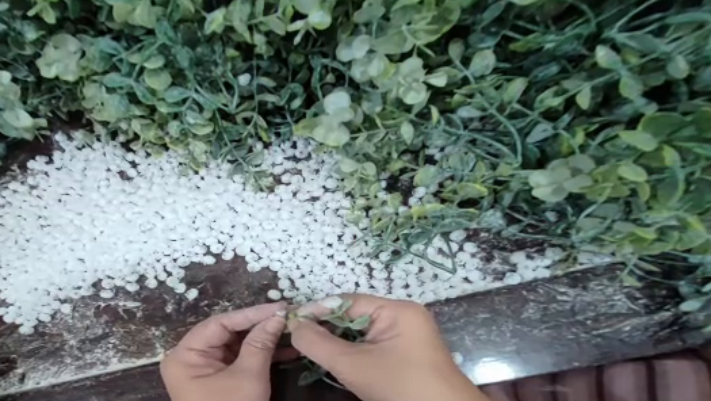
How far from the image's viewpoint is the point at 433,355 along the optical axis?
19.7 cm

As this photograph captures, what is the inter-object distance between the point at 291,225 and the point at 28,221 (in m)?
0.215

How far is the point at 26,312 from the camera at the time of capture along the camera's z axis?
0.260 meters

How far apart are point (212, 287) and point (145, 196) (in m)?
0.106

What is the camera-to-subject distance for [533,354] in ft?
0.867

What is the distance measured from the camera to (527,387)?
0.285 m

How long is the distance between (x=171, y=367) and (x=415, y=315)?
0.131m

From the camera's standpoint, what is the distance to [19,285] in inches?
10.64

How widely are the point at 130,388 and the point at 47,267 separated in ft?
0.459

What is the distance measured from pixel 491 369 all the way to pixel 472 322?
3.9cm

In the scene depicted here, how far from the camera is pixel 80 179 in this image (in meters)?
0.324

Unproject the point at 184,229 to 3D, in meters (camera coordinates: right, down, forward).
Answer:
(-0.121, 0.023, 0.297)

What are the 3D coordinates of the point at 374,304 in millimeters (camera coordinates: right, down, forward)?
(11, 68, 216)

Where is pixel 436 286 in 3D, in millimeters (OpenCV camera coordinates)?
(52, 73, 287)

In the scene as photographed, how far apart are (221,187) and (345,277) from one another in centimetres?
12.6

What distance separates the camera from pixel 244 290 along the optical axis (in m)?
0.282

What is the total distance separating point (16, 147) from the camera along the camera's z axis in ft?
1.148

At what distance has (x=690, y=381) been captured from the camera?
0.799 ft
